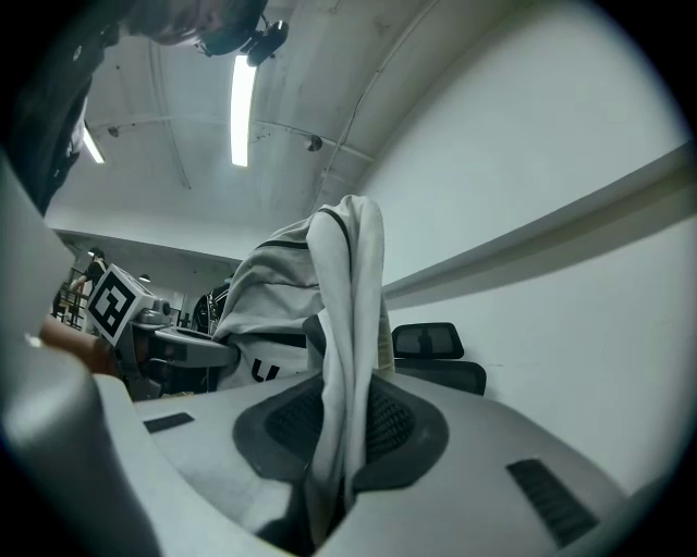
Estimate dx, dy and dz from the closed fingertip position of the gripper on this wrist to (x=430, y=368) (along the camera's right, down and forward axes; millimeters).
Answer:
(367, 344, 526)

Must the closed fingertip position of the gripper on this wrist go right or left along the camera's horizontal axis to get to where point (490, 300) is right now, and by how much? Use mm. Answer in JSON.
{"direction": "right", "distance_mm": 629}

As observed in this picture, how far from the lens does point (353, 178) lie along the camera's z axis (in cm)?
194.4

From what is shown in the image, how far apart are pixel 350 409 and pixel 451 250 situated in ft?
2.60

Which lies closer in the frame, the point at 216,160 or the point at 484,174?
the point at 484,174

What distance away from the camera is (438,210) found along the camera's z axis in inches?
31.10

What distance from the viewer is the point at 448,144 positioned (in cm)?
74.7

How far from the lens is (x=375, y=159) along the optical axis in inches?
65.19

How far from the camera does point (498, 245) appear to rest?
527 mm

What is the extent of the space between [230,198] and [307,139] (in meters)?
1.73

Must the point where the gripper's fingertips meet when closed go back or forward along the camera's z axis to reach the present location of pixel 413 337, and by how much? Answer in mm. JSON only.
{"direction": "forward", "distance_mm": 635}

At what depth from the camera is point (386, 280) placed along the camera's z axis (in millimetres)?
1130

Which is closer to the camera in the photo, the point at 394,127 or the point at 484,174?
the point at 484,174

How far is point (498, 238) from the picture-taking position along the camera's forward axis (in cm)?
49.1

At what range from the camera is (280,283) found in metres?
0.18

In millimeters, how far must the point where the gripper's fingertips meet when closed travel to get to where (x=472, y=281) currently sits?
845

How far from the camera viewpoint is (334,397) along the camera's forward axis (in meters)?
0.08

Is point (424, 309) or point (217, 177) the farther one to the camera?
point (217, 177)

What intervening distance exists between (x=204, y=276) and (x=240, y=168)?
3.89 meters

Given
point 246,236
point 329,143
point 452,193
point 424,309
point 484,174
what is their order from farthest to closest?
point 246,236 > point 329,143 > point 424,309 > point 452,193 > point 484,174

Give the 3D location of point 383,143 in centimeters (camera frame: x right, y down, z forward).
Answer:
(37.5, -147.3, 146.7)

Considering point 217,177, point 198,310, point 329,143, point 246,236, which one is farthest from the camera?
point 246,236

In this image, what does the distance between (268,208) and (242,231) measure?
0.57m

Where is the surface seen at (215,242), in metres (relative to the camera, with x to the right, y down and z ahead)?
(-2.074, -0.568, 2.102)

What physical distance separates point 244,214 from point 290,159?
132.9 centimetres

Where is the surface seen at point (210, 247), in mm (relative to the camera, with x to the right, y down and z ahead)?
(-2115, -478, 2057)

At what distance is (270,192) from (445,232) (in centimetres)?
241.8
